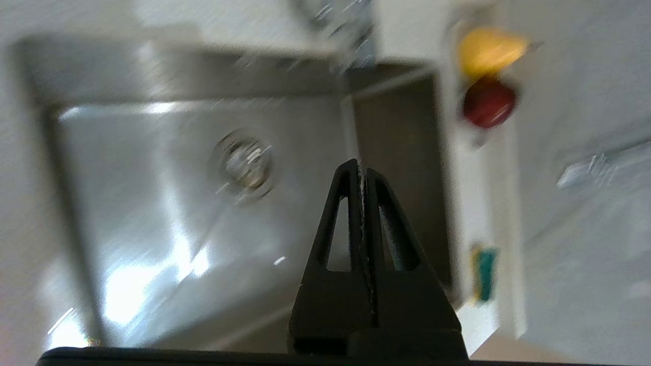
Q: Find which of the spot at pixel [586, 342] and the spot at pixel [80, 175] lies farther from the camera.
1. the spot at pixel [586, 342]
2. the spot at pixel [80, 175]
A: 1.
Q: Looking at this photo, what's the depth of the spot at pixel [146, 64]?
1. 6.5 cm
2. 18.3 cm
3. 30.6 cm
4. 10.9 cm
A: 3.
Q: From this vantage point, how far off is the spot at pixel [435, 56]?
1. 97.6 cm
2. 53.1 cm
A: 2.
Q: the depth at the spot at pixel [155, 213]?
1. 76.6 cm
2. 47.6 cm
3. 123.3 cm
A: 2.
